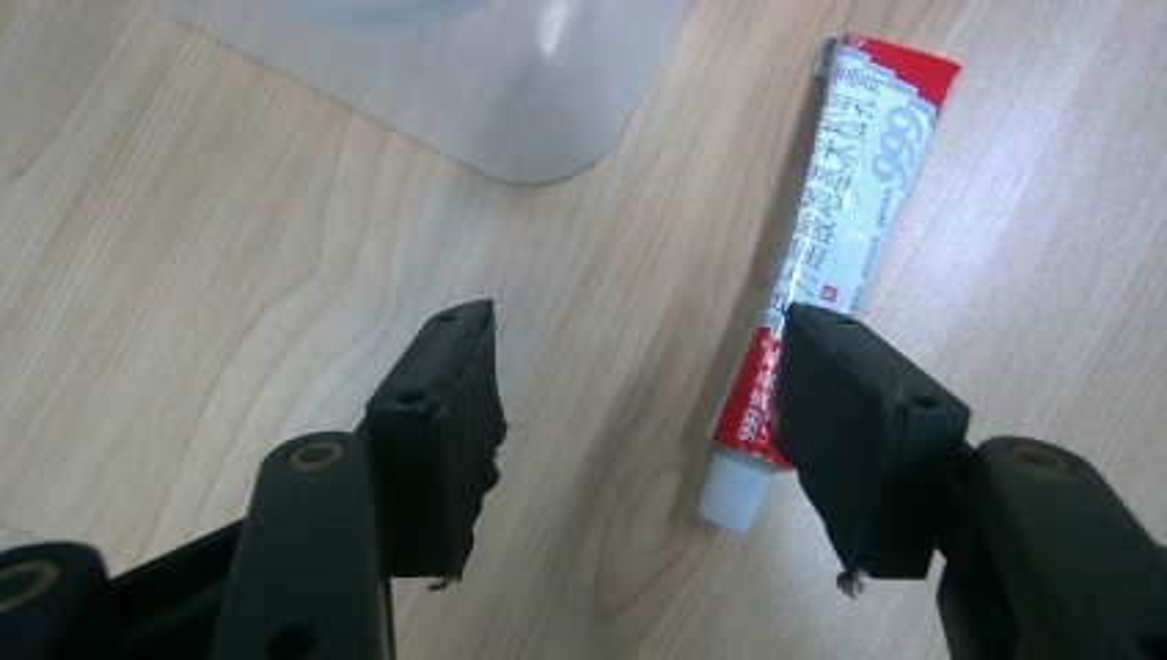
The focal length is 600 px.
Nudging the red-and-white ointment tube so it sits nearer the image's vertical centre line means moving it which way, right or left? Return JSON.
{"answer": "left"}
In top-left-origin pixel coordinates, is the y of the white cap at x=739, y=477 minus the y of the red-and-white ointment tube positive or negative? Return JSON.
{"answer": "positive"}
